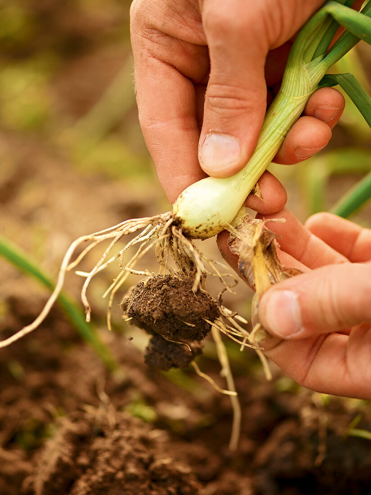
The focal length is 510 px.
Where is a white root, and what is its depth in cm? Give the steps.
Position in the image: (230, 387)
Edges: (216, 328), (236, 449)
Span in pixels = √((236 - 216)² + (449 - 328)²) = 123 px
Real span ≈ 5.0 cm
Distance = focal length · real span / span in pixels = 510 · 5.0 / 123 = 20.7 cm
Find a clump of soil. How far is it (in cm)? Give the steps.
Position in the image: (172, 307)
Edges: (131, 294), (213, 320)
Span in pixels = √((213 - 131)² + (320 - 294)²) = 86 px
Real span ≈ 3.0 cm
Distance = focal length · real span / span in pixels = 510 · 3.0 / 86 = 17.8 cm
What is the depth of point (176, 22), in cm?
19.4
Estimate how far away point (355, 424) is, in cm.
19.9
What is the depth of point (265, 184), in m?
0.197
